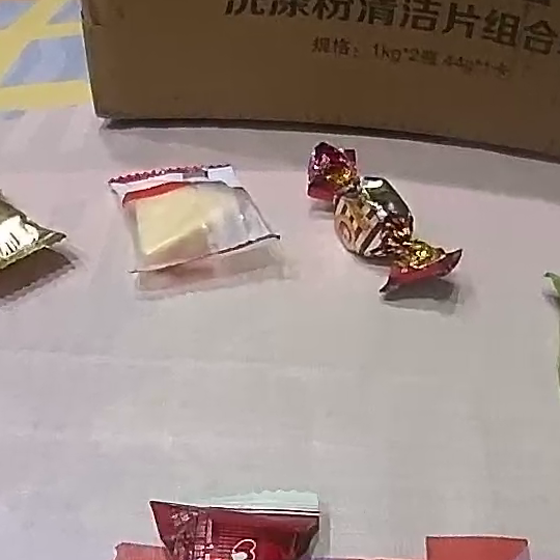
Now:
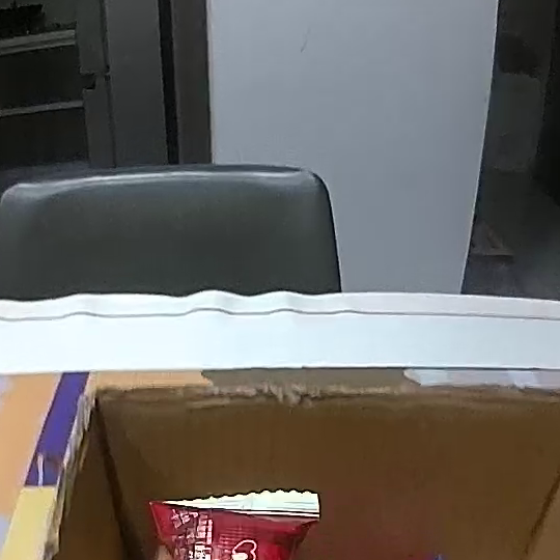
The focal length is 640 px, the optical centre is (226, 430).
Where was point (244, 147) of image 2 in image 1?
out of view
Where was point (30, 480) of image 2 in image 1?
out of view
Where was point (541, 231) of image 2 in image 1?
out of view
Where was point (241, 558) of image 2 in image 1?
moved
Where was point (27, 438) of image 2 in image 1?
out of view
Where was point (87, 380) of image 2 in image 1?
out of view
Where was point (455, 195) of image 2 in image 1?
out of view
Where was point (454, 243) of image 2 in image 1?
hidden
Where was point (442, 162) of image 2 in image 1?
out of view
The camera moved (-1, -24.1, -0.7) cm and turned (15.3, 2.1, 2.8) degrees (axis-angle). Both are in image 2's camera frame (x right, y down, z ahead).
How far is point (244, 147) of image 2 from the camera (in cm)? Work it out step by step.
Same point in image 1: out of view, so can't triangulate
Depth ~ 124.0 cm
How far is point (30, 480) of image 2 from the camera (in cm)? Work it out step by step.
Same point in image 1: out of view, so can't triangulate
Depth ~ 44.0 cm
